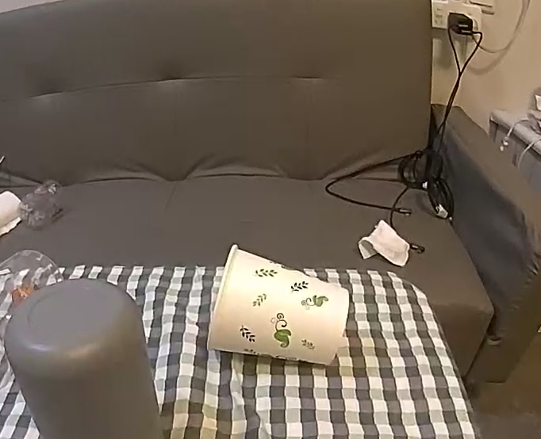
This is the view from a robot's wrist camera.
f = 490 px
3D distance between the spot at pixel (x=392, y=181) and the spot at pixel (x=32, y=375) = 1004 millimetres
the spot at pixel (x=392, y=181) z-depth = 1105 millimetres
the spot at pixel (x=400, y=234) camera distance = 904 millimetres
larger camera distance the spot at pixel (x=61, y=315) or the spot at pixel (x=487, y=108) = the spot at pixel (x=487, y=108)
